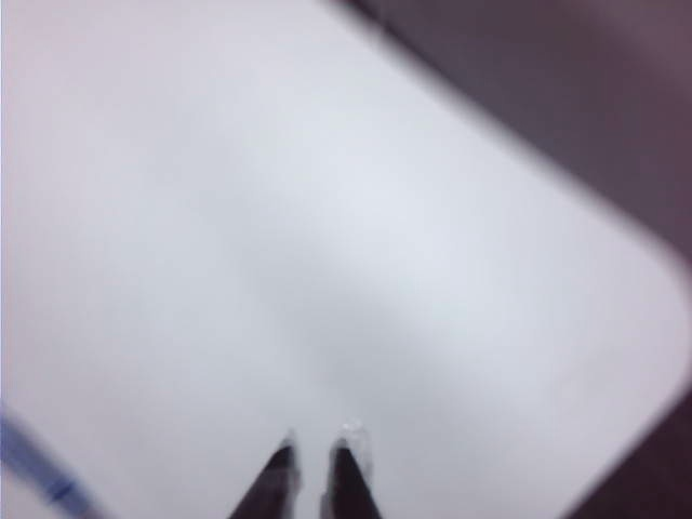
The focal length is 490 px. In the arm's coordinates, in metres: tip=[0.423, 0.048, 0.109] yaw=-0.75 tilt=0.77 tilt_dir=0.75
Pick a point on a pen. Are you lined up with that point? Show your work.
Pen: pixel (31, 464)
Where the gripper would land if lowered straight down: (315, 399)
Offset right in the image ≈ -0.133 m
Offset up in the image ≈ -0.031 m
Image right, in the arm's axes = (cos(yaw), sin(yaw)) = (cos(-0.75), sin(-0.75)) = (0.732, -0.682)
Image up, in the arm's axes = (-sin(yaw), cos(yaw)) = (0.682, 0.732)
Move = offset right · image right + offset up · image up = -0.133 · (0.732, -0.682) + (-0.031) · (0.682, 0.732) = (-0.118, 0.068) m
Goal = tip + move = (0.423, 0.048) + (-0.118, 0.068) = (0.305, 0.116) m
Length of the move = √((-0.118)² + 0.068²) = 0.136 m
Lined up (within 0.02 m)? 0.136 ≥ 0.02, so no
